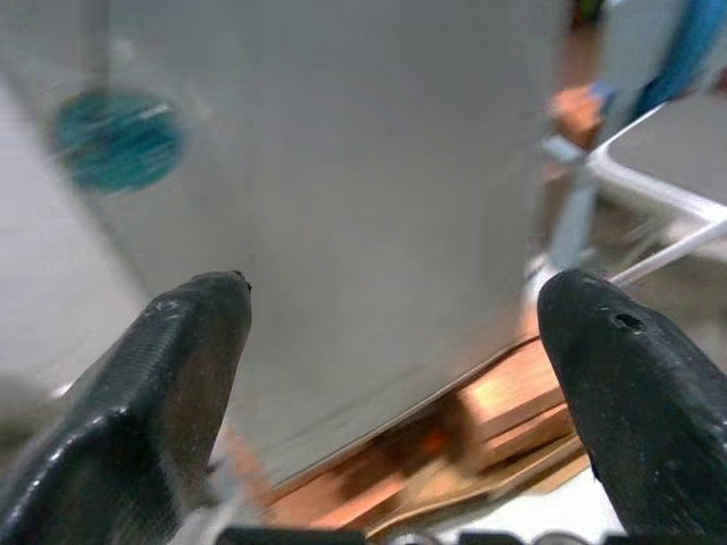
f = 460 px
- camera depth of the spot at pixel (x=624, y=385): 7.1 cm
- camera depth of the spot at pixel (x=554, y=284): 10.0 cm
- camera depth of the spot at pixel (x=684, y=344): 6.8 cm
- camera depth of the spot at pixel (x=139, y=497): 6.0 cm
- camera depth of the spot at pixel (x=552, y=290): 10.0 cm
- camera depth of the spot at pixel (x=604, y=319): 7.7 cm
